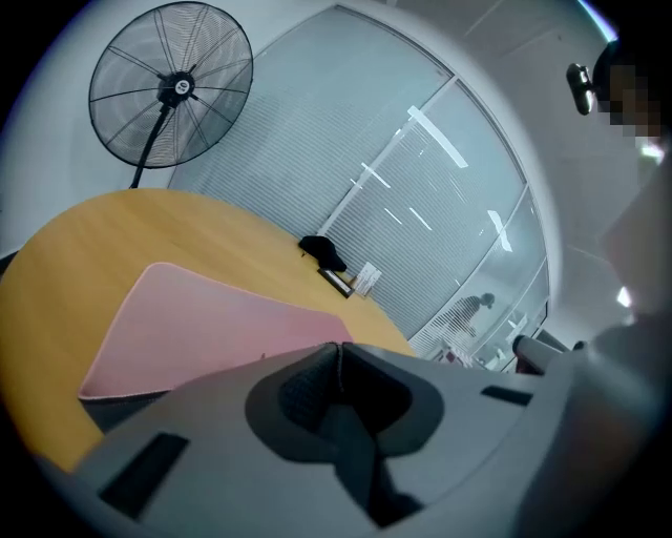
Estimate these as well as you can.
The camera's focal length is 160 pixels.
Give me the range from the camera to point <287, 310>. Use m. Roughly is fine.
about 0.27 meters
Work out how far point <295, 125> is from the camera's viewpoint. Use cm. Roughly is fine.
about 59 centimeters
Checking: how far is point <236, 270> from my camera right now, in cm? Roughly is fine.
about 27 centimeters
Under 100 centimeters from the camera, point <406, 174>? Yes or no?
yes
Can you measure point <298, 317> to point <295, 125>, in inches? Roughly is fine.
about 33 inches
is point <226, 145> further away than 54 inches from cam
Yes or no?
no
